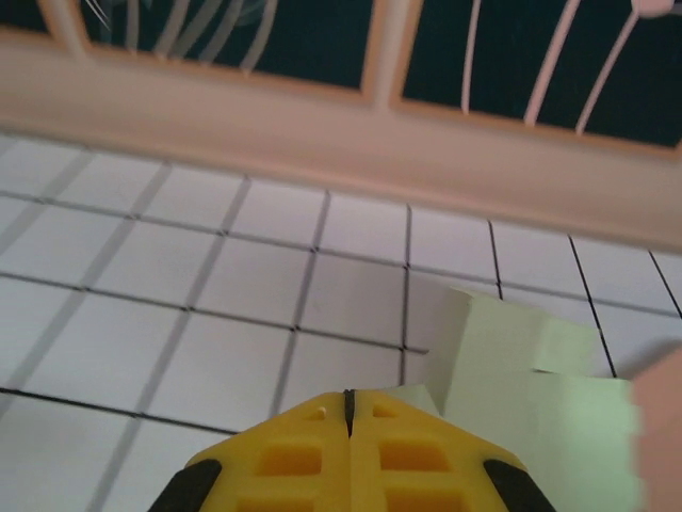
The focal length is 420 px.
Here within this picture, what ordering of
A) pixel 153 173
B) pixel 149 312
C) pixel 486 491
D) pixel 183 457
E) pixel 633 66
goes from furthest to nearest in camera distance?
1. pixel 153 173
2. pixel 633 66
3. pixel 149 312
4. pixel 183 457
5. pixel 486 491

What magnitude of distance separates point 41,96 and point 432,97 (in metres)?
0.48

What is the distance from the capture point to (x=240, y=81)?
1.542 ft

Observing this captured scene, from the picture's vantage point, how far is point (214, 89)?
48.1 centimetres

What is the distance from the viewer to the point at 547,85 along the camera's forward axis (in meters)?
0.43

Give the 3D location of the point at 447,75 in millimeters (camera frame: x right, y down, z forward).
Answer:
(110, -192, 434)

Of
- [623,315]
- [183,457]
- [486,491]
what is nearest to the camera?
[486,491]

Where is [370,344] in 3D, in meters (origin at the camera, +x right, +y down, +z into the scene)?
(0.027, 0.076, 0.382)

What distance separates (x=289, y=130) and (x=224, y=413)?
0.33m

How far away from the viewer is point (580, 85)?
1.386 feet

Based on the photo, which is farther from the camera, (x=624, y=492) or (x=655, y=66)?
(x=655, y=66)

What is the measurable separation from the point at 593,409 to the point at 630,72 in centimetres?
32.2

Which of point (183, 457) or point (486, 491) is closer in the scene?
point (486, 491)

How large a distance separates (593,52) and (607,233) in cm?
22.8

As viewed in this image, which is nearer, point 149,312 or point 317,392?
point 317,392

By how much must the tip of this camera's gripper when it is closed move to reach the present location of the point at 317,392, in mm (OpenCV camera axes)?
(-22, 74, 253)

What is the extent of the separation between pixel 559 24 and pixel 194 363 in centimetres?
44.7

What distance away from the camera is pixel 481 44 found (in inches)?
16.08

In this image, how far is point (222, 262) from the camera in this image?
1.392 ft

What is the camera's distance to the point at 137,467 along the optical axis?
0.964ft

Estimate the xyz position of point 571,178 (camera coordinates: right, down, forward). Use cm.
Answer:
(27.5, -9.7, 49.8)

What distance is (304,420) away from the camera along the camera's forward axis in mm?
75

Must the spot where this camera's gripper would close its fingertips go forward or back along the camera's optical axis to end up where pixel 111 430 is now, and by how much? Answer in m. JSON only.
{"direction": "forward", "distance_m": 0.215}

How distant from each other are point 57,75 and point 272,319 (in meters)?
0.40

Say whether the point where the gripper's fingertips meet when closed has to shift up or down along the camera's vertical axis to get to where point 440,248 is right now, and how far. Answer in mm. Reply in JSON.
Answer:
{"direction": "up", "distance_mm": 48}

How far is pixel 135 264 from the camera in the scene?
41.1cm

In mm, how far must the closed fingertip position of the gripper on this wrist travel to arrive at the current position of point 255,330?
297
